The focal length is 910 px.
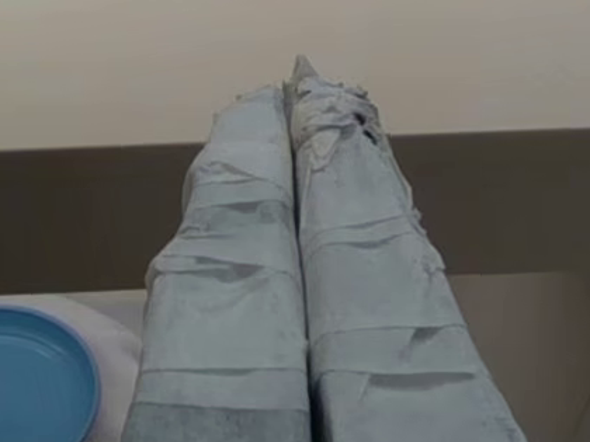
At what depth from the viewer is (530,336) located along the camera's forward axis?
0.619 metres

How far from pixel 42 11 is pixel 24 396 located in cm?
40.9

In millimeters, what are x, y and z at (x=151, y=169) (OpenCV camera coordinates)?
(-59, -21, 363)

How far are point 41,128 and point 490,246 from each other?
8.26 inches

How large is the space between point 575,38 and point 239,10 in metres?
0.156

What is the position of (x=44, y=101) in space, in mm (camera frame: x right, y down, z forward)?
(-106, -51, 374)

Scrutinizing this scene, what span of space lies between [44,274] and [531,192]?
0.218 metres

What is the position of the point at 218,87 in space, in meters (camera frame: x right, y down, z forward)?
(-0.033, -0.058, 0.387)

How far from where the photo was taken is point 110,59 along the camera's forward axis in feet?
1.300

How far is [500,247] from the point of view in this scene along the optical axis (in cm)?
43.0

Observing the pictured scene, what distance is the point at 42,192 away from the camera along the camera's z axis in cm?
36.5

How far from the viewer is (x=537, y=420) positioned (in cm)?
61.4

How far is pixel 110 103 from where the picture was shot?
14.76 inches

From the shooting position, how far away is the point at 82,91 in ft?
1.248

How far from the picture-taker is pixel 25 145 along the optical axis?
35.3 cm

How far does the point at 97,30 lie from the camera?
41.2 cm
